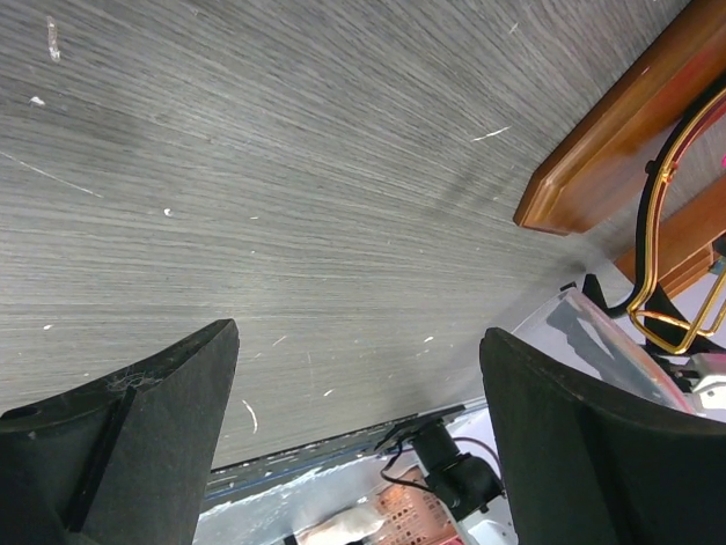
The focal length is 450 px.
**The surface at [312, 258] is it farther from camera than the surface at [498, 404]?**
yes

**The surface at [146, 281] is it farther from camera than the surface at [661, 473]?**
yes

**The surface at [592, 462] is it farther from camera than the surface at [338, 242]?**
no

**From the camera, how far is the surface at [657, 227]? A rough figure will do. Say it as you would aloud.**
thirty centimetres

